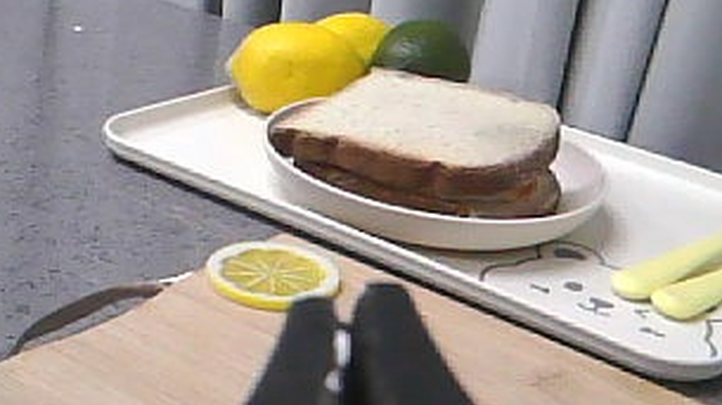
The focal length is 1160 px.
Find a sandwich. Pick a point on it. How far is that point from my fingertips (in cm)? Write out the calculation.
Where the fingertips would meet: at (368, 380), depth ≈ 11.7 cm
Sandwich: at (410, 140), depth ≈ 61.2 cm
Forward = object depth - fingertip depth = 61.2 - 11.7 = 49.5 cm
Right of the fingertips ≈ 3.5 cm
Down from the fingertips ≈ 1.0 cm
Total distance = √(forward² + right² + down²) = √(49.5² + 3.5² + 1.0²) = 49.6 cm
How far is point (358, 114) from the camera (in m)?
0.64
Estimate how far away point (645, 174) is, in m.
0.75
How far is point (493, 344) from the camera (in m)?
0.48
